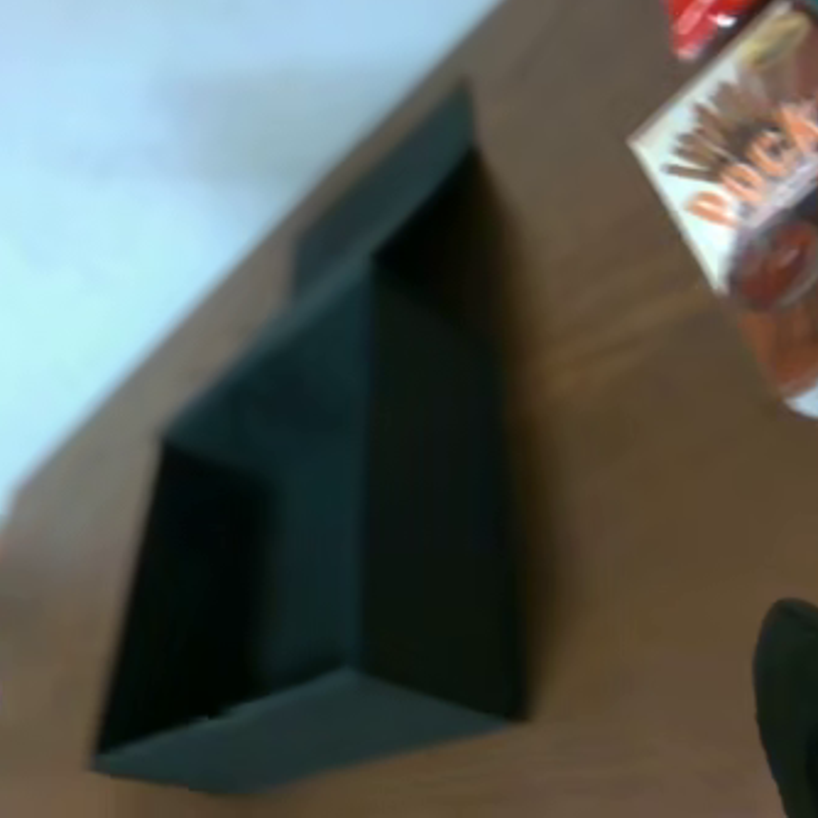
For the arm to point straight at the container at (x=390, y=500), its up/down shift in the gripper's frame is 8.9 centimetres down.
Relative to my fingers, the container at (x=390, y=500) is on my right.
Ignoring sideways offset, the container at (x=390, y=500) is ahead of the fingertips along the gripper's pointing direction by 16.9 centimetres.
